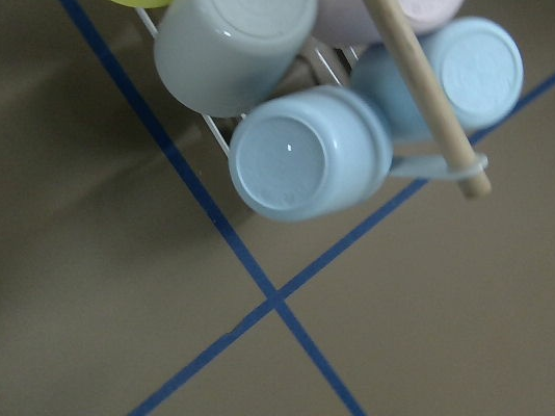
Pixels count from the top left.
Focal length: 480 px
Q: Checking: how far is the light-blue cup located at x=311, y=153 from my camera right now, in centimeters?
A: 21.7 centimeters
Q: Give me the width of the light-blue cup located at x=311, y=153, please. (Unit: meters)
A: 0.057 meters
